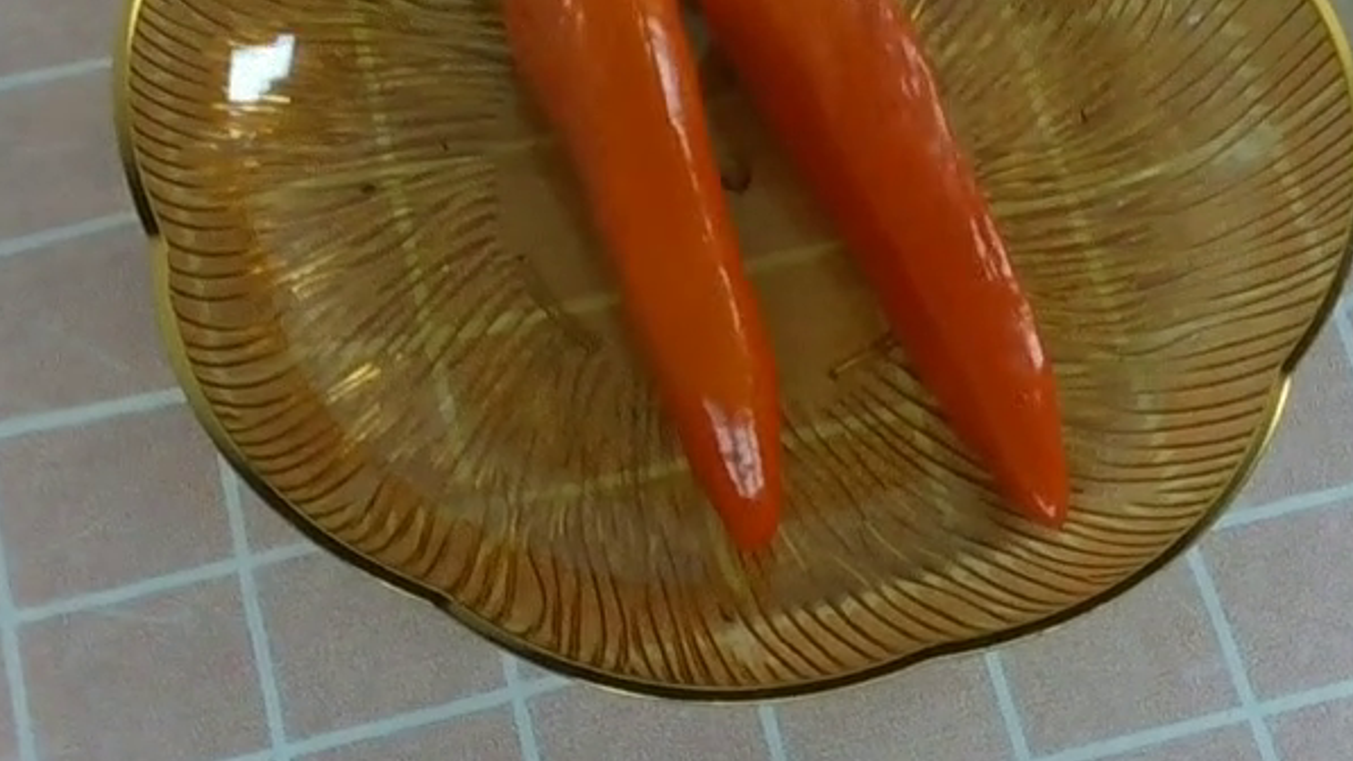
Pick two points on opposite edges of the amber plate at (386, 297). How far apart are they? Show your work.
Physical size ≈ 24.1 cm
Edges: (156, 266), (1326, 6)
Apparent size = √((1326 - 156)² + (266 - 6)²) = 1199 px
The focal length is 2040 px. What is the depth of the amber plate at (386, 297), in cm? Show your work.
Distance from the camera = focal length · physical size / apparent size = 2040 · 24.1 / 1199 = 41.0 cm
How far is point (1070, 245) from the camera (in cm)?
43.9
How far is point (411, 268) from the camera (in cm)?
43.4
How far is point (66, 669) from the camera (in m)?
0.408
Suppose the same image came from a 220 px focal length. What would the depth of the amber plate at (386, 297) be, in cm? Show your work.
Distance from the camera = focal length · physical size / apparent size = 220 · 24.1 / 1199 = 4.4 cm
